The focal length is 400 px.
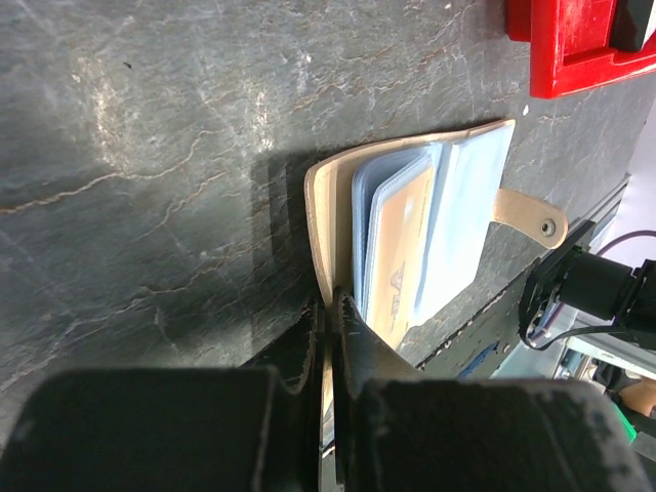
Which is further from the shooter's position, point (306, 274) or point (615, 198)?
point (615, 198)

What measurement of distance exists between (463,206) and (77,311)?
15.8cm

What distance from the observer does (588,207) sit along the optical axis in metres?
0.485

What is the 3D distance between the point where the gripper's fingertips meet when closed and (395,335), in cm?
4.3

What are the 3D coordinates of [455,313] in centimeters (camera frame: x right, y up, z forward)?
(8.3, -4.5, 27.3)

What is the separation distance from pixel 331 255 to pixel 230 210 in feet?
0.124

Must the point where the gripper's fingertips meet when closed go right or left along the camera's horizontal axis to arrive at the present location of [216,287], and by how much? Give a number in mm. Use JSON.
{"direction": "left", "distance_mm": 32}

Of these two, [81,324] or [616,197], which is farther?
[616,197]

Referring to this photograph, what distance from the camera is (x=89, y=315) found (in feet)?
0.303

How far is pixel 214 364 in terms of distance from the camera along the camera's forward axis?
127 mm

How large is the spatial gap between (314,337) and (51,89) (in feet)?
0.240

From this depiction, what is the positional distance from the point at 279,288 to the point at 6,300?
74 mm

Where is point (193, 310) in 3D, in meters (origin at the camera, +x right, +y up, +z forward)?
(-0.040, -0.018, 0.113)

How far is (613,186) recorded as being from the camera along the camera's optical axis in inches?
22.08

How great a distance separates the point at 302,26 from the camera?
0.344 ft

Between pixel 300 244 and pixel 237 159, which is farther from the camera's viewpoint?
pixel 300 244

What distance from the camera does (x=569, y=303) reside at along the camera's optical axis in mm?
434

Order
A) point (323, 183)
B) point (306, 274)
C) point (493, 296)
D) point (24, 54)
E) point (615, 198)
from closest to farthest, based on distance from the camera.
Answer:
1. point (24, 54)
2. point (323, 183)
3. point (306, 274)
4. point (493, 296)
5. point (615, 198)

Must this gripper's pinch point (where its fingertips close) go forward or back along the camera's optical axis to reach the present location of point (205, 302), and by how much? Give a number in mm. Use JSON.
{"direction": "back", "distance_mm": 33}

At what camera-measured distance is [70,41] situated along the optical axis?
7.2 cm

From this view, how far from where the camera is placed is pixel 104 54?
7.6 centimetres

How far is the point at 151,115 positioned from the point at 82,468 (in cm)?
7.5

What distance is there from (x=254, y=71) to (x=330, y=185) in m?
0.040

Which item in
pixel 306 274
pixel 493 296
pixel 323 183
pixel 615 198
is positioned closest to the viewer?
pixel 323 183

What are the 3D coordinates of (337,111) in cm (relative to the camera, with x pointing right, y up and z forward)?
(0.1, 4.2, 12.5)

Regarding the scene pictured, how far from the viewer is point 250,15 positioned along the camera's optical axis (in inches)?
3.70

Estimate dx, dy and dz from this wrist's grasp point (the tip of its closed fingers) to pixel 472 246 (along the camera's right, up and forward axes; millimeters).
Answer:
(76, 20, 67)
